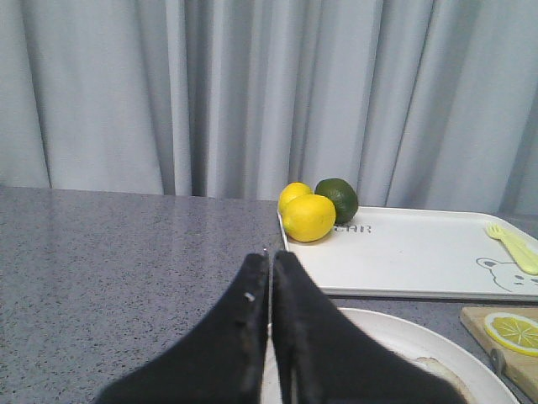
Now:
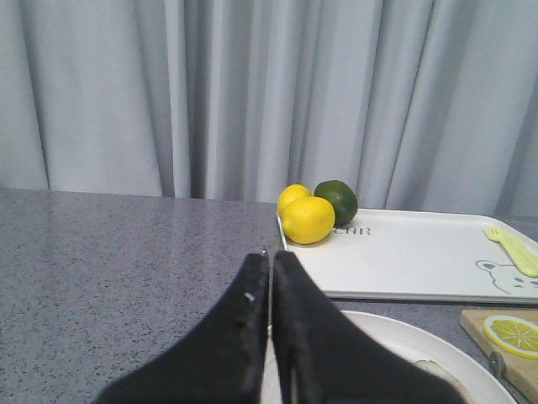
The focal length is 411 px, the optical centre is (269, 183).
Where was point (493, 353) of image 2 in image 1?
[493, 351]
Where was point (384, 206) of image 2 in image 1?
[385, 204]
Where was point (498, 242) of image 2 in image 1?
[499, 240]
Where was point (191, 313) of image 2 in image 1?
[192, 310]
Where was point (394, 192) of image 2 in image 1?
[395, 190]
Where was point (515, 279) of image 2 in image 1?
[516, 276]
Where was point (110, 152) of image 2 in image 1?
[111, 151]
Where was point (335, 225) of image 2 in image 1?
[336, 223]
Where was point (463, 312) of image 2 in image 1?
[464, 310]
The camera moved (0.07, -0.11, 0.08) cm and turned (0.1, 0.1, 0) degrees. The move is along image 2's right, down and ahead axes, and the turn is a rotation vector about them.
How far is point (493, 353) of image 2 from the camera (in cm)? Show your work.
Same point in image 1: (493, 351)
Lens distortion: small
Without the rotation = (493, 351) rotated by (-0.1, -0.1, 0) degrees = (492, 352)
Disparity in x = 492 - 493 = -1 px, too small to triangulate
Estimated depth: about 35.6 cm
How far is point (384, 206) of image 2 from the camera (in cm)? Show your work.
Same point in image 1: (385, 204)
Lens distortion: small
Without the rotation = (385, 204) rotated by (-0.1, -0.1, 0) degrees = (384, 205)
Disparity in y = 205 - 206 = -1 px, too small to triangulate
Estimated depth: about 77.4 cm
